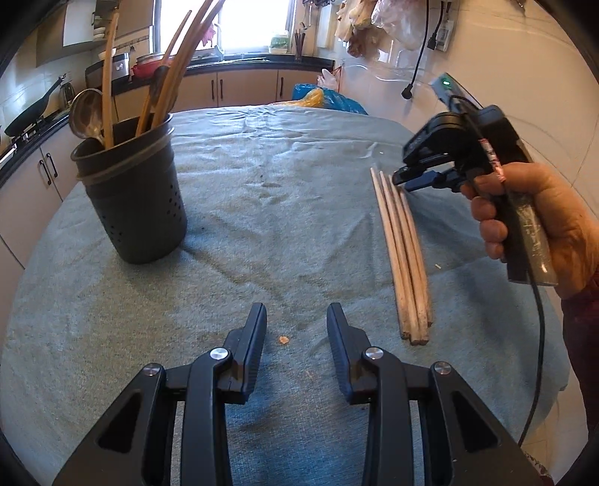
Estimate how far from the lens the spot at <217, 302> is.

14.9 cm.

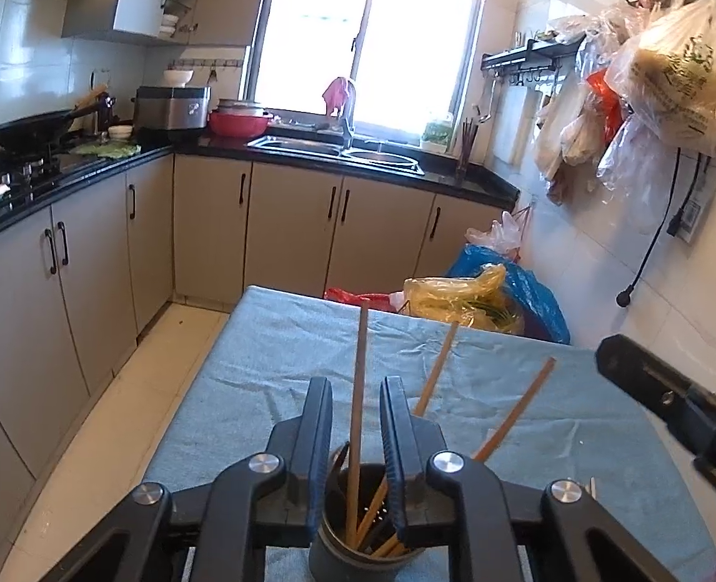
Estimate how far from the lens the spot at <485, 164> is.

186.5 cm.

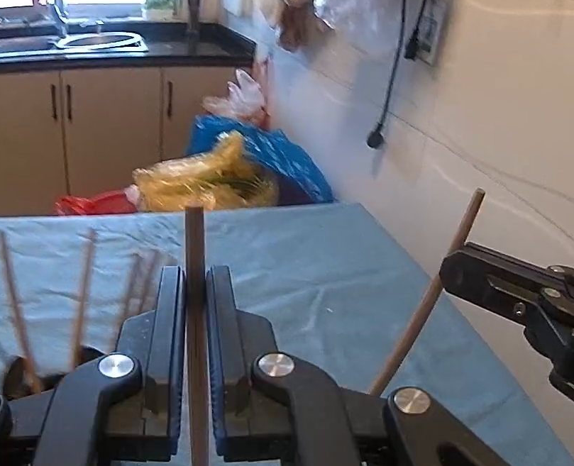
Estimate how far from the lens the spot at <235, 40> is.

165.3 cm.

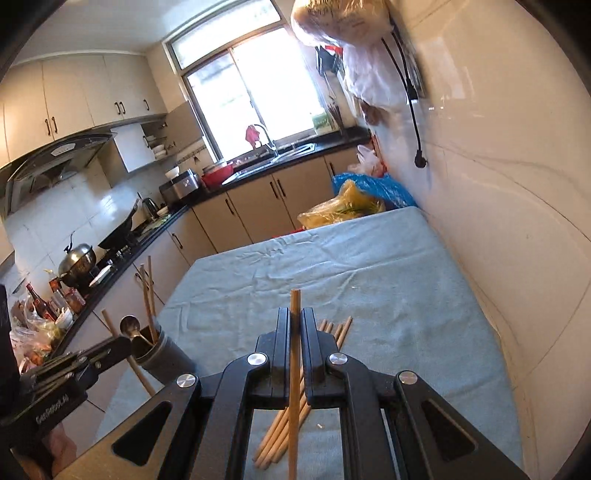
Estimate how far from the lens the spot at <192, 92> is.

166.4 cm.

